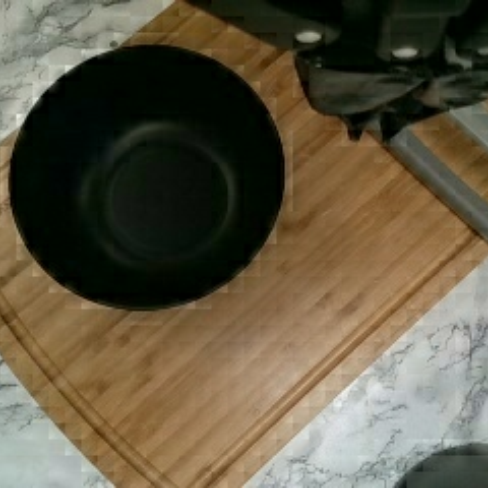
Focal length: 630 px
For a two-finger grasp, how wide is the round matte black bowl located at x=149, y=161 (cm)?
Maybe 16.8 cm.
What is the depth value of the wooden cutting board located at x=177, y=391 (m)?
That's 0.423 m.
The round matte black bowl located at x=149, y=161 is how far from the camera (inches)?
The round matte black bowl located at x=149, y=161 sits about 17.7 in away.
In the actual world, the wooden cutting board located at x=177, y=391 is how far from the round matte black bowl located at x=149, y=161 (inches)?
I'd say 6.4 in.
